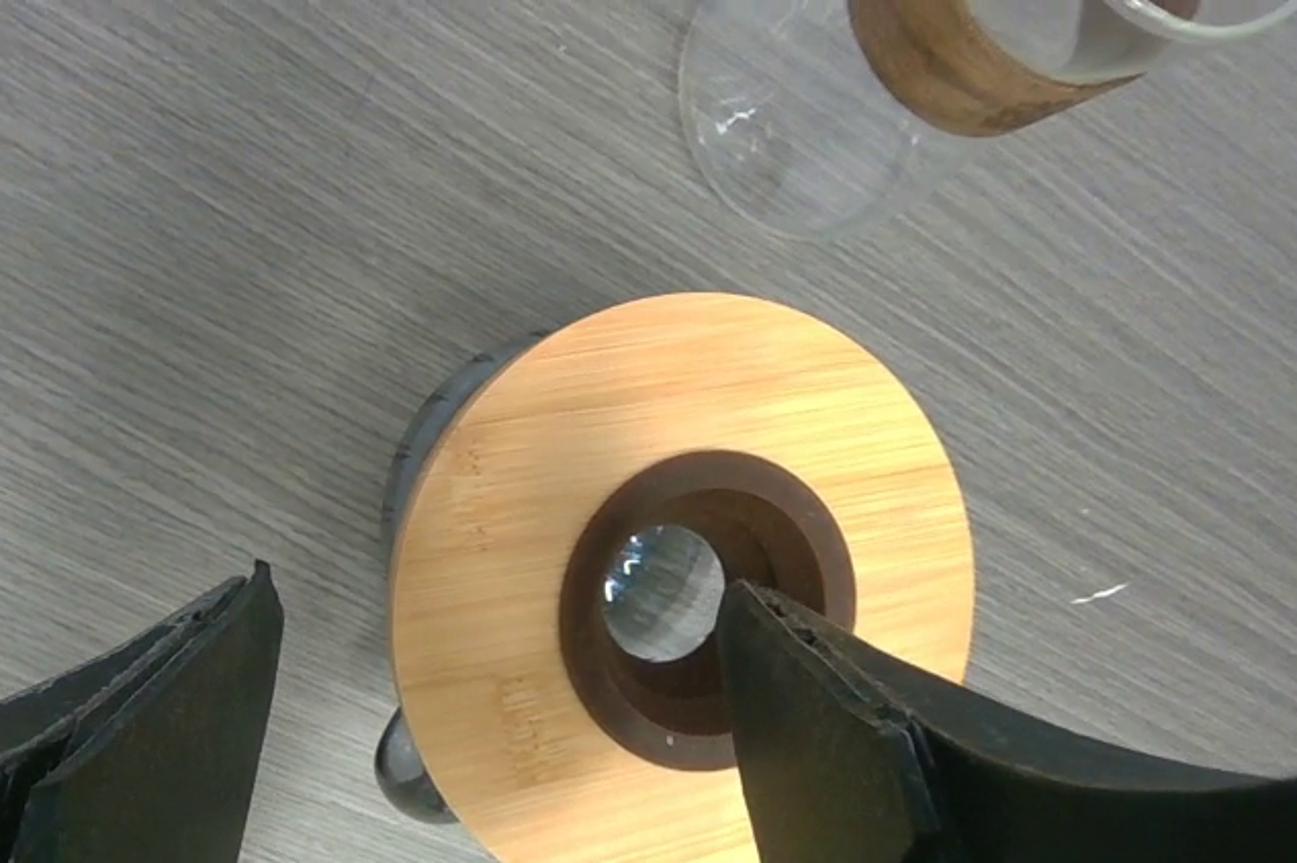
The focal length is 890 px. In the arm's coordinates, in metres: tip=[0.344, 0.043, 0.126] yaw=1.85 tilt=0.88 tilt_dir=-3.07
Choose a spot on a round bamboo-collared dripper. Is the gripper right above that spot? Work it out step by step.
Round bamboo-collared dripper: at (514, 512)
Where the gripper would land: (493, 596)
Gap right in the image ≈ 0.003 m
Gap up in the image ≈ 0.015 m
Image right, in the arm's axes = (cos(yaw), sin(yaw)) = (cos(1.85), sin(1.85)) = (-0.276, 0.961)
Image up, in the arm's axes = (-sin(yaw), cos(yaw)) = (-0.961, -0.276)
Move = gap right * image right + gap up * image up = 0.003 * (-0.276, 0.961) + 0.015 * (-0.961, -0.276) = (-0.015, -0.001) m
Goal = tip + move = (0.344, 0.043) + (-0.015, -0.001) = (0.329, 0.042) m
Distance to move = sqrt((-0.015)^2 + (-0.001)^2) = 0.015 m
Lined up (within 0.02 m)? 0.015 < 0.02, so yes
